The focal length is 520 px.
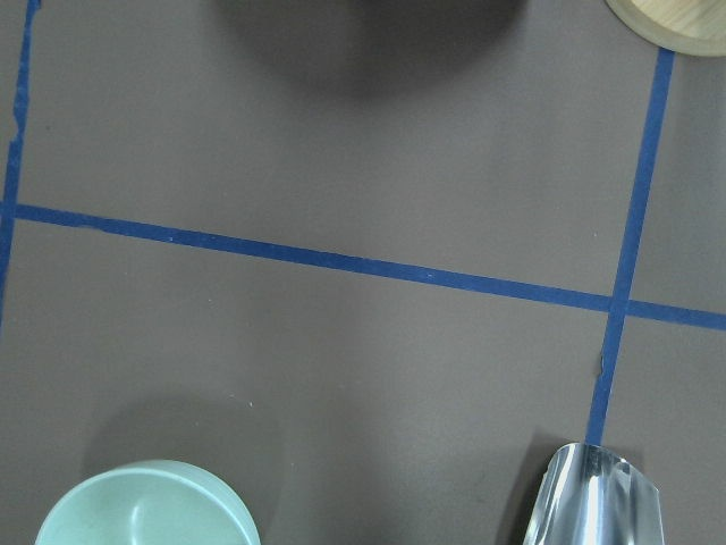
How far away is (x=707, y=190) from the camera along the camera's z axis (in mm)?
320

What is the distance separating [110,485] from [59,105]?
0.243 metres

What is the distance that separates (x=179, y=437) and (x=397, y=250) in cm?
19.0

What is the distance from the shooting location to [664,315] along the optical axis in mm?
325

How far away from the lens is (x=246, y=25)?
0.332 metres

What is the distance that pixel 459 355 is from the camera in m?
0.334

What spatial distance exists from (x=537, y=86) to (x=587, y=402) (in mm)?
199

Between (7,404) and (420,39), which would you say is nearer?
(420,39)

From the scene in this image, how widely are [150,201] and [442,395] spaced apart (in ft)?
0.746

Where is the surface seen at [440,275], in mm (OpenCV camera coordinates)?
(48, 3, 333)

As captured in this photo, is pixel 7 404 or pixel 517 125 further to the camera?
pixel 7 404

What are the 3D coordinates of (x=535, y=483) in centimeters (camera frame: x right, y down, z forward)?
(11.0, 13.6, 33.5)

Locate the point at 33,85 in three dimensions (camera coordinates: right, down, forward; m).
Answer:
(-0.217, -0.122, 0.343)

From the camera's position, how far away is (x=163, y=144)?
0.339 m

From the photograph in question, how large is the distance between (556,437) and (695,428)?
86mm

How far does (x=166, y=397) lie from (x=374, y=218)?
0.597 ft

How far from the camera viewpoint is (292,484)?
1.134ft

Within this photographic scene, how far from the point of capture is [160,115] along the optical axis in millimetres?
339

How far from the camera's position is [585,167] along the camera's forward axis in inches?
12.73

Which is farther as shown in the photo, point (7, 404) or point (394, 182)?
point (7, 404)

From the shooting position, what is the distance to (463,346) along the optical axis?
1.095 ft
